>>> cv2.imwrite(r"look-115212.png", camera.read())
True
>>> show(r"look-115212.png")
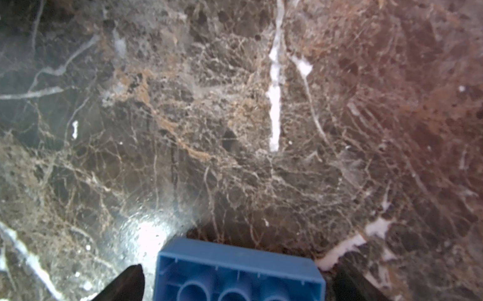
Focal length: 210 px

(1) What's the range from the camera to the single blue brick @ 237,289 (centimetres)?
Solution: Roughly 8.1cm.
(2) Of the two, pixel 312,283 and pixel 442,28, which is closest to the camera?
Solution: Pixel 312,283.
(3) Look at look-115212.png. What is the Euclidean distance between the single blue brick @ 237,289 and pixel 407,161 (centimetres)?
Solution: Roughly 9.2cm.
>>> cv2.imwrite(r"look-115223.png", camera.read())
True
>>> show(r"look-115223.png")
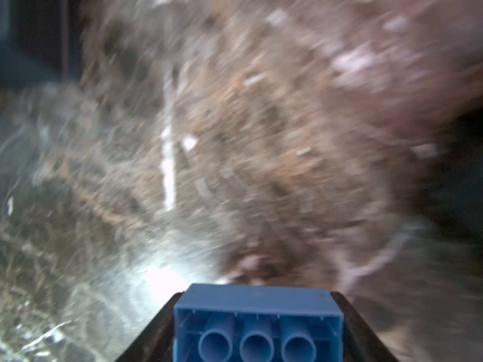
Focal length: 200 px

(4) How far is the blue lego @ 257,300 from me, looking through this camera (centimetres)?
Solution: Roughly 8.1cm.
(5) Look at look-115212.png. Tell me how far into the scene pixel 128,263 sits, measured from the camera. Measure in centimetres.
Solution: Roughly 10.6cm.
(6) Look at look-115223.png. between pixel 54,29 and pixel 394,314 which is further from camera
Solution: Pixel 54,29.
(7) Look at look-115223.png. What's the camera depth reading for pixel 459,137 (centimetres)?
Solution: Roughly 11.1cm.
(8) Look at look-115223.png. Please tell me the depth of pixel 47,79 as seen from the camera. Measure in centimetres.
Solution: Roughly 14.3cm.
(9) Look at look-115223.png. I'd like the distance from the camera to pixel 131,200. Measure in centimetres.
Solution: Roughly 13.4cm.
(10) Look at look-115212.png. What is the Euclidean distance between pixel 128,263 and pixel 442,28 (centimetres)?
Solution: Roughly 18.6cm.
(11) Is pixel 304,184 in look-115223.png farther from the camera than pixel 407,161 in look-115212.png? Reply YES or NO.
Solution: YES.
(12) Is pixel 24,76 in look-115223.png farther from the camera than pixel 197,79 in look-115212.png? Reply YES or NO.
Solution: YES.
